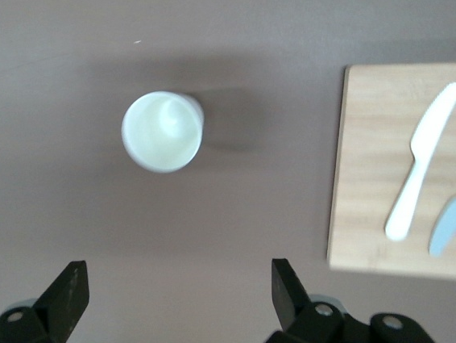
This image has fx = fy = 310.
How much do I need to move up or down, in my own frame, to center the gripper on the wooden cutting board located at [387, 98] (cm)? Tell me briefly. 9.6 cm up.
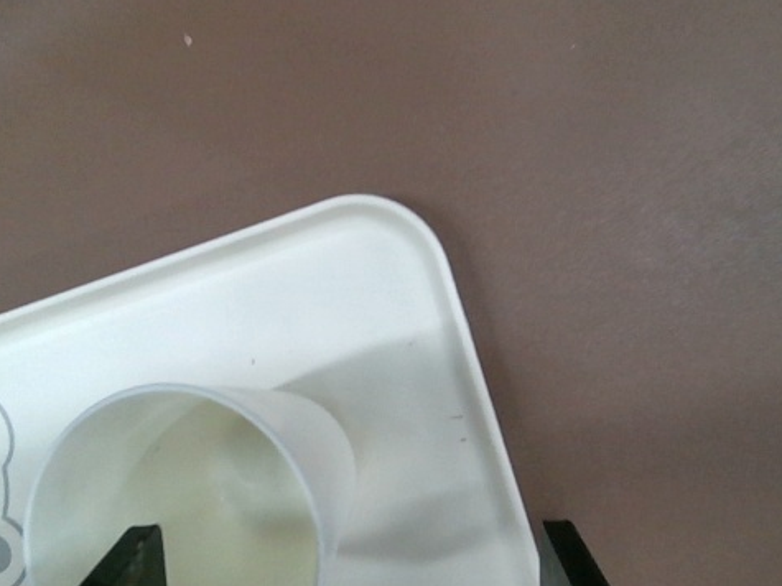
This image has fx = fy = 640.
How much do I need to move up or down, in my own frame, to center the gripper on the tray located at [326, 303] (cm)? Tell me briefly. 5.1 cm up.
